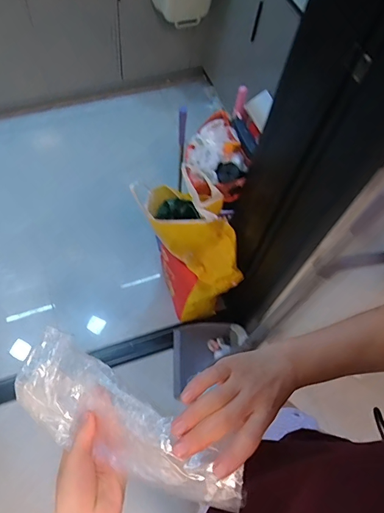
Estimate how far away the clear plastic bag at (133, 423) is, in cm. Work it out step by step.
Opposite edges: (29, 353), (238, 512)
Real span ≈ 26.1 cm
Apparent span = √((238 - 29)² + (512 - 353)²) = 263 px
Focal length ≈ 390 px
Depth = focal length · real span / apparent span = 390 · 26.1 / 263 = 38.7 cm
